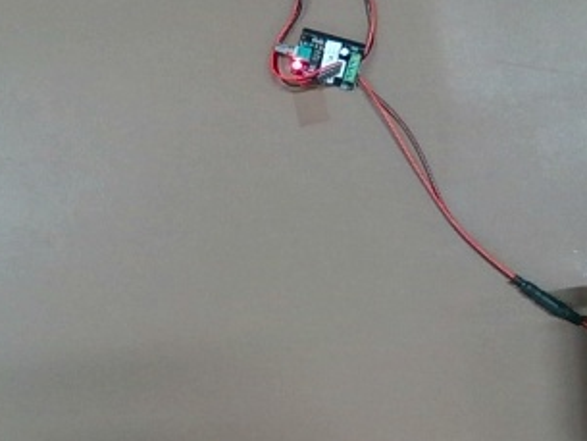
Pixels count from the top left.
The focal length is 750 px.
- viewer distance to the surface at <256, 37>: 22.8 in
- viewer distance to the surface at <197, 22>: 22.9 in
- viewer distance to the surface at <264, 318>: 22.8 in
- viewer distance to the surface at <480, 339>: 22.2 in
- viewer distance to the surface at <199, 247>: 23.0 in
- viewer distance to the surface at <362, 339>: 22.6 in
